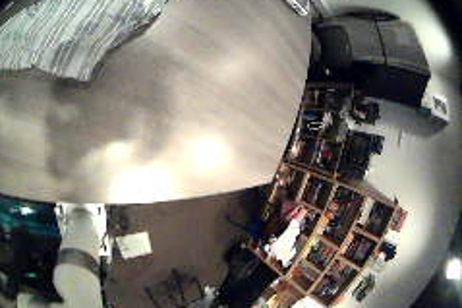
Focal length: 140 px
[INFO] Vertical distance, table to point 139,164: 0.0 cm
